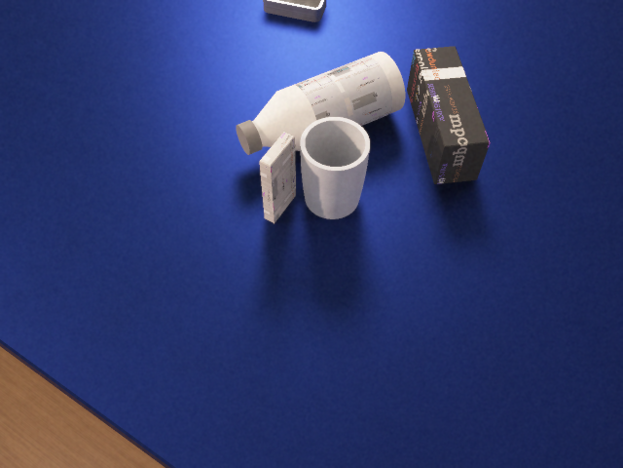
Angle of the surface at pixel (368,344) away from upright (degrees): 90
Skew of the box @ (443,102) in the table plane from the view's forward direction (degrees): 8
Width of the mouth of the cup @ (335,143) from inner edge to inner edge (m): 0.051
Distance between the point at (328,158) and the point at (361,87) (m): 0.075
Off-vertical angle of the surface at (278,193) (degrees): 0
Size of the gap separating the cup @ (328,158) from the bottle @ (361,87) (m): 0.019
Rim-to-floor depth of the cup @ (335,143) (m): 0.071
